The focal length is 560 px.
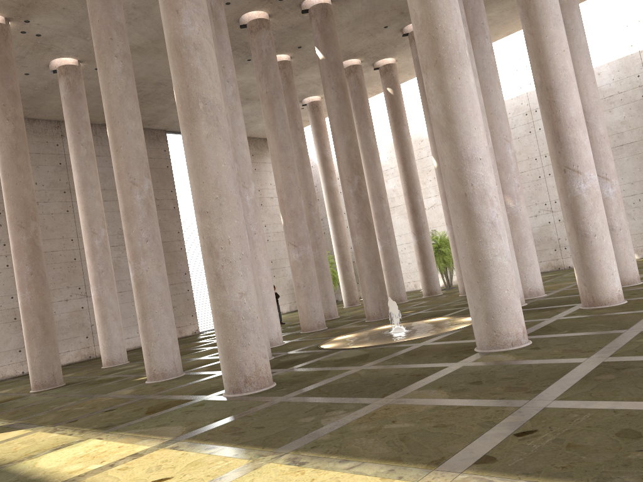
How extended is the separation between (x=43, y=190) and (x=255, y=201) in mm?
12768

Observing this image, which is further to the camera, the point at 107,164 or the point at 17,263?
the point at 107,164

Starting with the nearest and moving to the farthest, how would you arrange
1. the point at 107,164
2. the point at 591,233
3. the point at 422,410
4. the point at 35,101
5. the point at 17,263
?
the point at 422,410
the point at 591,233
the point at 17,263
the point at 35,101
the point at 107,164

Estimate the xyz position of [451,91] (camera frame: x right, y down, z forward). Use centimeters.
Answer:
(204, -235, 878)

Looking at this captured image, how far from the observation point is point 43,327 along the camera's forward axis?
15.1 m

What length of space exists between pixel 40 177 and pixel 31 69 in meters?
5.67

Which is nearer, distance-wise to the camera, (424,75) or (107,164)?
(424,75)

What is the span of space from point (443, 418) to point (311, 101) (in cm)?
2378

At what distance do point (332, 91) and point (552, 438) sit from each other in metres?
14.8

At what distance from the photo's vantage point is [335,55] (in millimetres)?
17828

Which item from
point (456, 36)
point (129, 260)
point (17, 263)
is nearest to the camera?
point (456, 36)

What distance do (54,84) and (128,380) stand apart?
42.2 feet

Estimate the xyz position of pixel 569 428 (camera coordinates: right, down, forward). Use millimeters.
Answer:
(2038, 1542, 4581)

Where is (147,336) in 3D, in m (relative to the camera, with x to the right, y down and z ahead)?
(-3.87, 2.11, 12.37)

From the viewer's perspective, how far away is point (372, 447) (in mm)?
5012

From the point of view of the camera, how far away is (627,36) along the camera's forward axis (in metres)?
22.5

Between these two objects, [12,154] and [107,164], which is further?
[107,164]

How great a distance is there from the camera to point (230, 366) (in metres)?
8.85

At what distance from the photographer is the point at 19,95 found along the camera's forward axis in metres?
15.9

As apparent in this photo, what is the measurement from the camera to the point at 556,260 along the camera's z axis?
25090 millimetres

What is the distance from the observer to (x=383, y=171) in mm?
31066

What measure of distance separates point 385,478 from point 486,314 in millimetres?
4888

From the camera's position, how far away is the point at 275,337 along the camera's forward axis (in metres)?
15.1
